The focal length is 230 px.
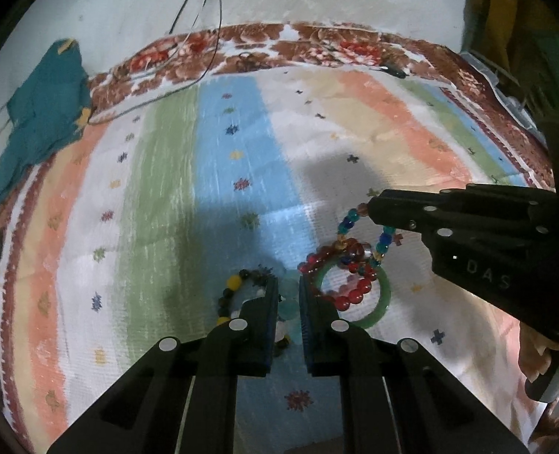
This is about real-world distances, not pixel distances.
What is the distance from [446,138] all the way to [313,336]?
46.3 cm

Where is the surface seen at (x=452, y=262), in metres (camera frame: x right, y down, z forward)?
(0.062, 0.013, 0.063)

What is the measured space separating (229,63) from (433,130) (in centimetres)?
51.7

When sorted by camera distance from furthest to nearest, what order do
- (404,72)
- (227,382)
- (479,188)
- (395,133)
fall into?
(404,72) > (395,133) > (479,188) > (227,382)

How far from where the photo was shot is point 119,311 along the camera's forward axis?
0.174m

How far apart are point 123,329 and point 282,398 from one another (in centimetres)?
16.0

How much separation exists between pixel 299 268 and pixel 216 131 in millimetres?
243

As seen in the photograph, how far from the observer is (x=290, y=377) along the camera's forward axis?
156 millimetres

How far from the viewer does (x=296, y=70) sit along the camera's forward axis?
17.79 inches

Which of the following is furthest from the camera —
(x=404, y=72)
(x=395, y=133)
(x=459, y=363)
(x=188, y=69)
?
(x=404, y=72)

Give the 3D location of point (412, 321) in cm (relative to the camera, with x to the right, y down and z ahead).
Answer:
(12.4, 8.9, 17.4)

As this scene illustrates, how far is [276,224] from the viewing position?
23.0cm

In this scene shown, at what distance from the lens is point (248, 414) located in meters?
0.136

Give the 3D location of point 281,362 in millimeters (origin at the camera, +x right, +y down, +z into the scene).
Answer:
(1, 112, 163)

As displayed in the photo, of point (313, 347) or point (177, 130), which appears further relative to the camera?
point (177, 130)

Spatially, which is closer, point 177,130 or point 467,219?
point 467,219

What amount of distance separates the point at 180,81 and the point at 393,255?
57.7cm

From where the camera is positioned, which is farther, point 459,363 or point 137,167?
point 137,167

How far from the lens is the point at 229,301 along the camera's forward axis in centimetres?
19.1

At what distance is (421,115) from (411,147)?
0.523 feet

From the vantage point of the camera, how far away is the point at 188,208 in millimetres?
242

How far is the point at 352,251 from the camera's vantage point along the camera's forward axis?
0.656 feet

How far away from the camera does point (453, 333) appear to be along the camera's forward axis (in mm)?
160
